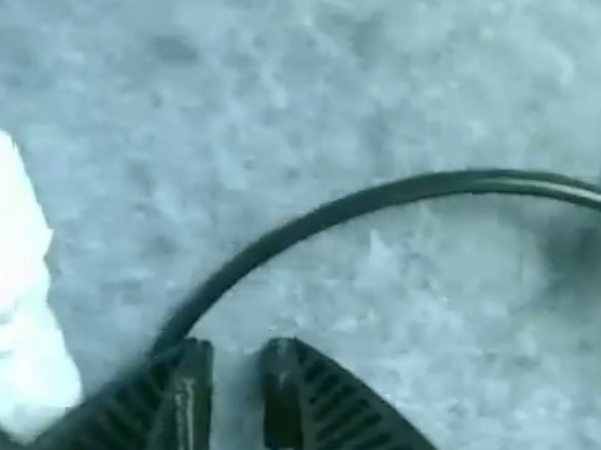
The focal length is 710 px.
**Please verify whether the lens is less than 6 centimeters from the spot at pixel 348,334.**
no

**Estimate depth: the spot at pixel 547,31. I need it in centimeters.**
13.0 centimeters.

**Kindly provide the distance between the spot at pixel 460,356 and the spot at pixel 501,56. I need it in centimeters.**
Around 5.7 centimeters.

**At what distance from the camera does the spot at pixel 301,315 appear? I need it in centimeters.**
The depth is 13.6 centimeters.

